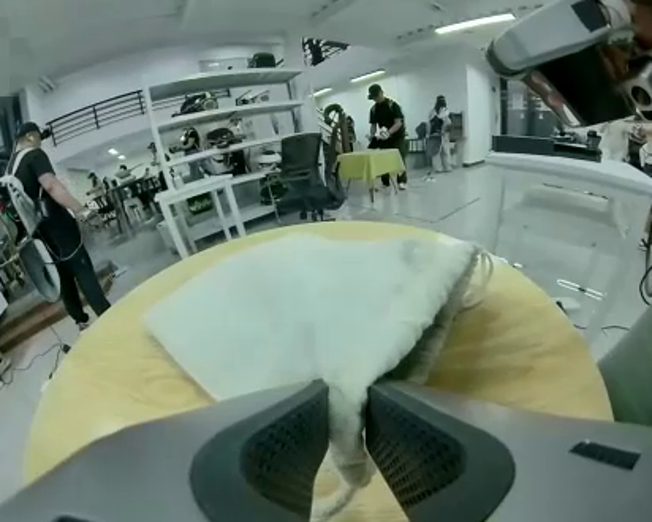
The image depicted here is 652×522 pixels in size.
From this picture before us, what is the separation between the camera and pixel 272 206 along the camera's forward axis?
10.246 ft

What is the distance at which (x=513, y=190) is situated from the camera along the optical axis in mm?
763

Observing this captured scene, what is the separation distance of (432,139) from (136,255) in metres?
5.60

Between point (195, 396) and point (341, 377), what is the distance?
0.15 metres

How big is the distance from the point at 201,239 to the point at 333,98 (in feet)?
14.87

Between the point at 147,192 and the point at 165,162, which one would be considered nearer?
the point at 165,162

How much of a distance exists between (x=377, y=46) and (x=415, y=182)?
3.13 m

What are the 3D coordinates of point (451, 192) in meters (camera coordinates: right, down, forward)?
(1.818, -1.019, 3.159)

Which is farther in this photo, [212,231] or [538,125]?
[538,125]

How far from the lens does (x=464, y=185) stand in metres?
3.40

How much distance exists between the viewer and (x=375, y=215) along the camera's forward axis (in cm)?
277.2

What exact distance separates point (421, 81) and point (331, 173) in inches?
176.54

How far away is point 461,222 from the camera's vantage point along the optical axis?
7.421 feet

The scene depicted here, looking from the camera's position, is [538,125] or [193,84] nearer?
[193,84]

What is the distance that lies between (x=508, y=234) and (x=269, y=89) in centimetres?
354.6

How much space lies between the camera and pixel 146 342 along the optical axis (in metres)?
0.23

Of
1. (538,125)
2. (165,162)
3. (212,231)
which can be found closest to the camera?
(165,162)

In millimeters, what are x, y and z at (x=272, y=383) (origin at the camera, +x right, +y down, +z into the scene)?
(-39, 88, 160)

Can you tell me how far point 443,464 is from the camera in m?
0.05

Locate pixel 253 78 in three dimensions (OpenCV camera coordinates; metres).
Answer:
(-0.938, -2.314, 2.585)

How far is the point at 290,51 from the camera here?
9.904 feet

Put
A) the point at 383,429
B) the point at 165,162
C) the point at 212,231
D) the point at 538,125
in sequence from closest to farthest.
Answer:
1. the point at 383,429
2. the point at 165,162
3. the point at 212,231
4. the point at 538,125

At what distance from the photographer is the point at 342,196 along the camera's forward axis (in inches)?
81.99
